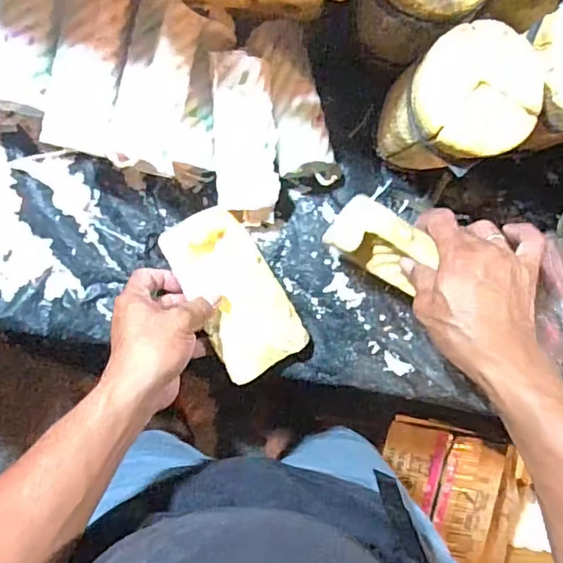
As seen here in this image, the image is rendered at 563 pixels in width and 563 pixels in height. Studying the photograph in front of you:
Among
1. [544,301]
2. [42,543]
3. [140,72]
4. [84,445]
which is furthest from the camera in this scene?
[544,301]

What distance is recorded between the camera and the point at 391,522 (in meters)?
0.446

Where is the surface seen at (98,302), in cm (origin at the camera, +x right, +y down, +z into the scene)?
(-18.2, 2.1, 54.0)

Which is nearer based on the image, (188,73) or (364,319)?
(188,73)

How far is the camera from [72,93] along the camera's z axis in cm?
46.1

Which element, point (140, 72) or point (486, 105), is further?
point (140, 72)

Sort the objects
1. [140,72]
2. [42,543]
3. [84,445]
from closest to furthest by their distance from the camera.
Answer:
[42,543], [84,445], [140,72]

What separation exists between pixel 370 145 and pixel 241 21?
0.167 m

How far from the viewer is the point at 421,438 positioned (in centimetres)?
90.4

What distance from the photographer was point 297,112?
491 millimetres

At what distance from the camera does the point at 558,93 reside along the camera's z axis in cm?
39.1

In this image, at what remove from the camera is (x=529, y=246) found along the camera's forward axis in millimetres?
438

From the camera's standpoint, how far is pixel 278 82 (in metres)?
0.492

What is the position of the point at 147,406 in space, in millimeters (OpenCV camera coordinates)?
(-103, 97, 420)

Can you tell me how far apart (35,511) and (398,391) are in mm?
342

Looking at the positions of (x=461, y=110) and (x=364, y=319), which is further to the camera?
(x=364, y=319)

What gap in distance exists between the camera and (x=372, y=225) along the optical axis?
1.497 ft

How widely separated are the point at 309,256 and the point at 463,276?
181 mm

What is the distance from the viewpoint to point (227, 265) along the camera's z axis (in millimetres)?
522

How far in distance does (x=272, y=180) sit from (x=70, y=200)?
0.659 feet

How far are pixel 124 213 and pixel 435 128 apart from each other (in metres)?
0.305

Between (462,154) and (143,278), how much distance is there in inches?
11.42

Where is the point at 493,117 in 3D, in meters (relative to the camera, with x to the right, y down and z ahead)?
(0.153, -0.118, 0.388)
